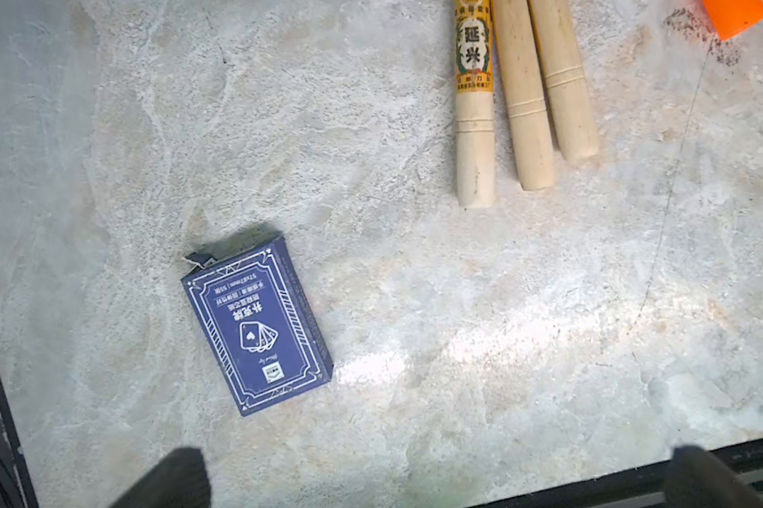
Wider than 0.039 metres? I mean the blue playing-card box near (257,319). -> yes
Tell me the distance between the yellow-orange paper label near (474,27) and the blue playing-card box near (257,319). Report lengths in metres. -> The 3D distance between the yellow-orange paper label near (474,27) and the blue playing-card box near (257,319) comes to 0.210 metres.
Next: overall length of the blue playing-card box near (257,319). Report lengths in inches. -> The span of the blue playing-card box near (257,319) along its longest direction is 3.5 inches.
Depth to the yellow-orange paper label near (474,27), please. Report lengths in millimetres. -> In this image, the depth of the yellow-orange paper label near (474,27) is roughly 279 millimetres.
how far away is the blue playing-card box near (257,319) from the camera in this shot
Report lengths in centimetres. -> Seen from the camera, the blue playing-card box near (257,319) lies at a depth of 29.1 centimetres.
